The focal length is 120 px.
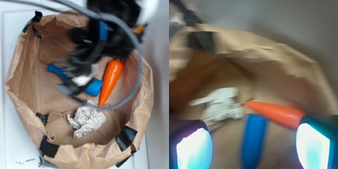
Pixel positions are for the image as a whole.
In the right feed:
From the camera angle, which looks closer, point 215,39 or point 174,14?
point 215,39

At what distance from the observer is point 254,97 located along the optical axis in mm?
208

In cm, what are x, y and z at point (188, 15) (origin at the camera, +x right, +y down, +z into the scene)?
(-14.4, -15.6, 24.3)

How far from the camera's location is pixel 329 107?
106 millimetres

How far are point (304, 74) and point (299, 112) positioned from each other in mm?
81

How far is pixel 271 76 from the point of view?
19.8 centimetres

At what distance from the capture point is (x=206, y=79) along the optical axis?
22.7cm

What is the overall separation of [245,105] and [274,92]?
5.6cm

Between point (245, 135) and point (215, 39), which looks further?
point (245, 135)

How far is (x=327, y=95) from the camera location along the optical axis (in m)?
0.106

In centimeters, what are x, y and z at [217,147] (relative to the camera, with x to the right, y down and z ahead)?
(-6.2, 10.8, 19.2)

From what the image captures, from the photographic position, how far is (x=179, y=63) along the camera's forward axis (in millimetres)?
129

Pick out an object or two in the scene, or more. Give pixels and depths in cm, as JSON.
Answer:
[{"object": "white paper", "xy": [221, 103], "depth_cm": 17.5}, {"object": "blue bottle", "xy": [253, 139], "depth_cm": 16.7}]

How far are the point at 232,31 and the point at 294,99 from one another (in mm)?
137

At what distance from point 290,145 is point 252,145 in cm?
6.3

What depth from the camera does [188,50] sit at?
0.121 m

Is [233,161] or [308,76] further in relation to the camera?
[233,161]

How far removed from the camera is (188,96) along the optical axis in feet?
0.720
